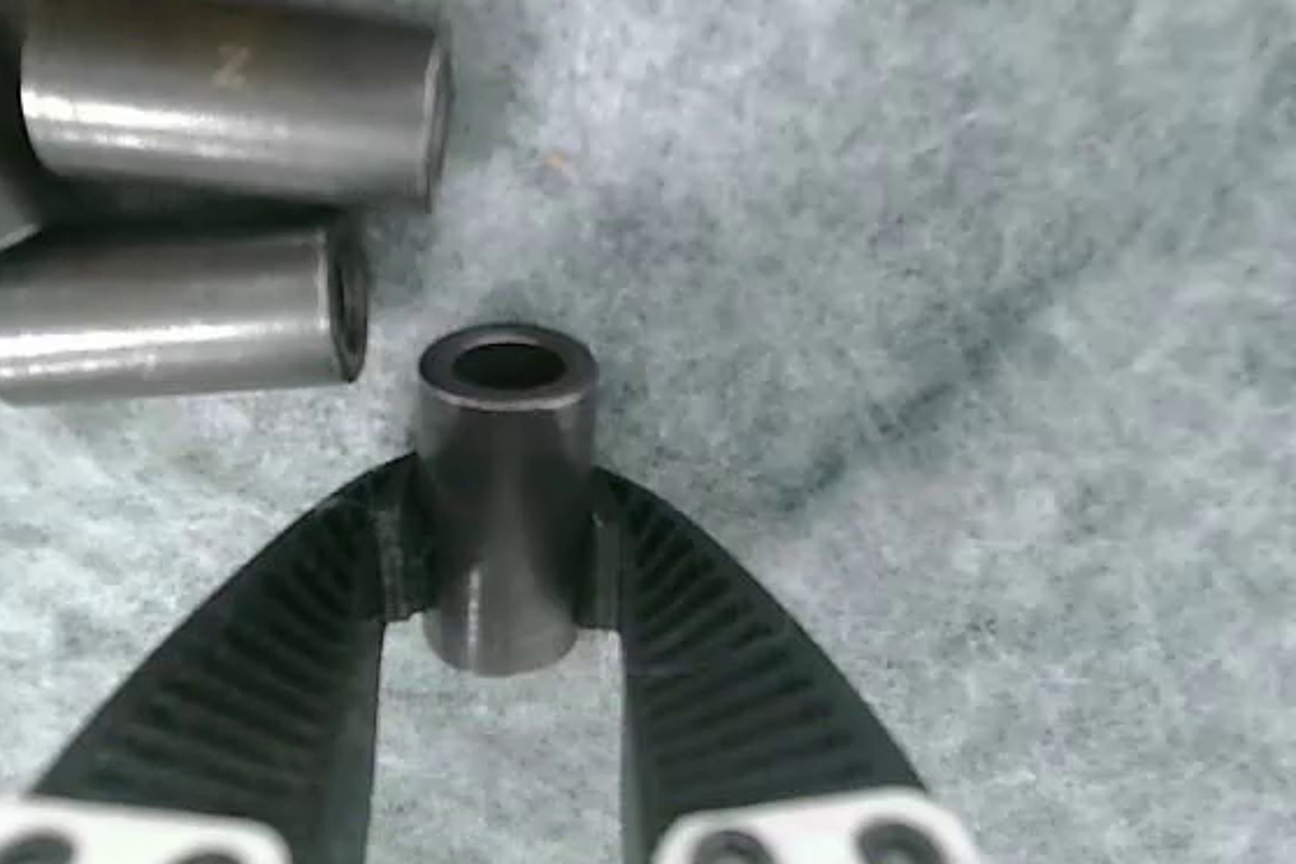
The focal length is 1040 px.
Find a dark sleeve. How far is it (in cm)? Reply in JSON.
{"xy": [507, 430], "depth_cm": 9.9}
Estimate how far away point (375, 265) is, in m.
0.112
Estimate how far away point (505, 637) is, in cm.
11.1
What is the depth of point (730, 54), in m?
0.103
